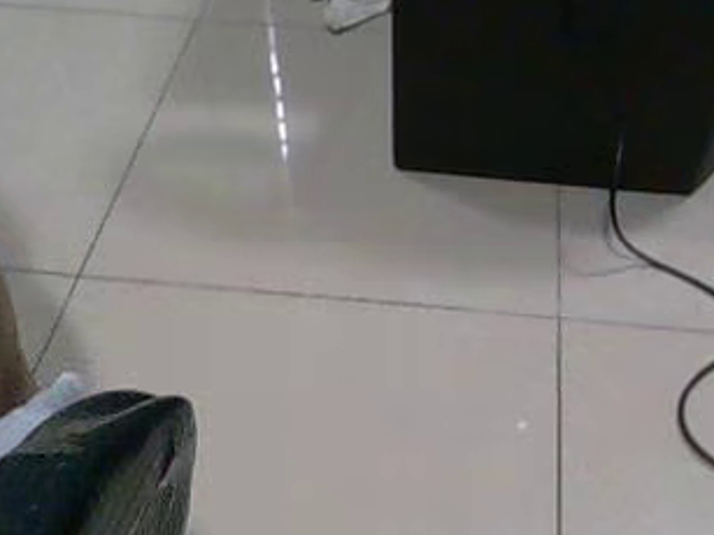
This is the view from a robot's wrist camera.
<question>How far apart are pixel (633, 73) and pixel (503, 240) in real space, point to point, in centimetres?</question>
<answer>From pixel (633, 73) to pixel (503, 240) it is 23.0 centimetres.</answer>
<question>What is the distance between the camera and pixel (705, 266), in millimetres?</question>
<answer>The distance from the camera to pixel (705, 266) is 1040 millimetres.</answer>
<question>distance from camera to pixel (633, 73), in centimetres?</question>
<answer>From where the picture was taken, pixel (633, 73) is about 101.2 centimetres away.</answer>
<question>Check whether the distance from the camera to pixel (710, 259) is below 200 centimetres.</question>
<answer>yes</answer>
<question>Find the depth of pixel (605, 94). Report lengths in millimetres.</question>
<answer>Pixel (605, 94) lies at roughly 1039 millimetres from the camera.</answer>
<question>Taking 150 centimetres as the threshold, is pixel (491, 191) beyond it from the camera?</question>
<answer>no</answer>
